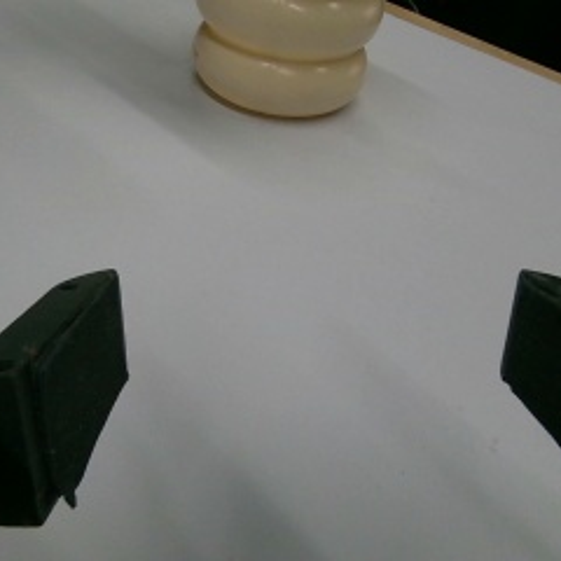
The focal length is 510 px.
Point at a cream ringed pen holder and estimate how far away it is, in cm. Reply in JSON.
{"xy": [279, 47], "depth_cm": 25.3}
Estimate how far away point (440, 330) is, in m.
0.19
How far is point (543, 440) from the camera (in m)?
0.16
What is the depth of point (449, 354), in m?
0.18
